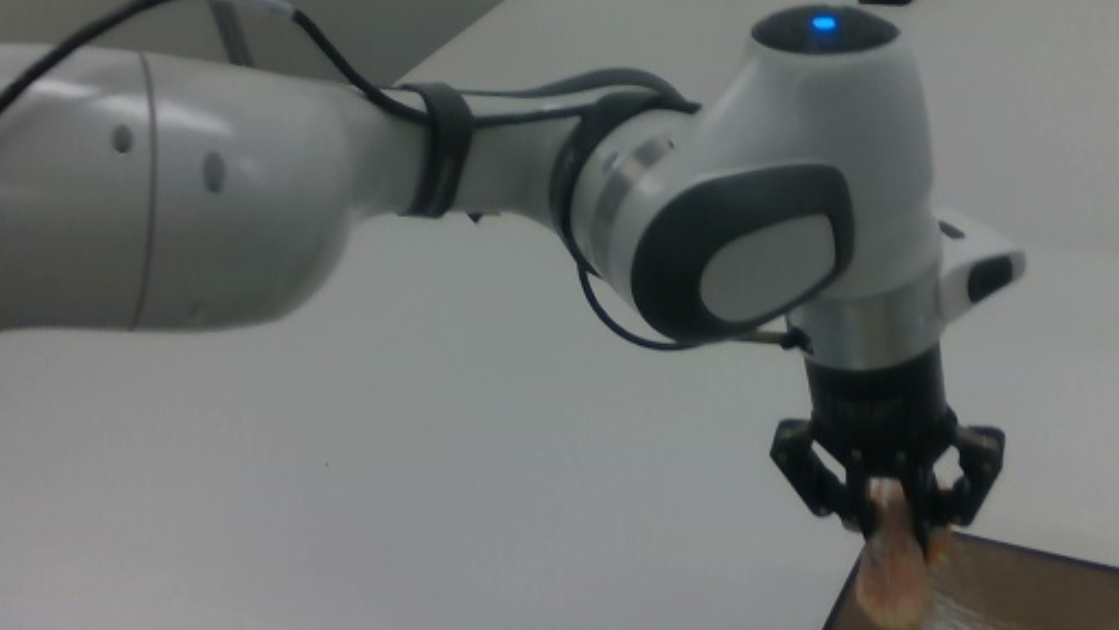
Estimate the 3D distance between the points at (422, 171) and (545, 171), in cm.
6.7
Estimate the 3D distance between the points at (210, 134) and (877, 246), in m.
0.324
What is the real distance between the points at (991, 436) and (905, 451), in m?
0.050
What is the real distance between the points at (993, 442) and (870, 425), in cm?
8.1
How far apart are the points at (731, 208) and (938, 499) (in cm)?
28.6
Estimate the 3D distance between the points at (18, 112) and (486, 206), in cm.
26.2
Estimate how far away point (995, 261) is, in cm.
70.2
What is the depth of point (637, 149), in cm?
63.0
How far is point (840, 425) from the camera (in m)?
0.726
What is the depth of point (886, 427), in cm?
71.5
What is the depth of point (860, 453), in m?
0.754
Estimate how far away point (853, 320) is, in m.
0.670
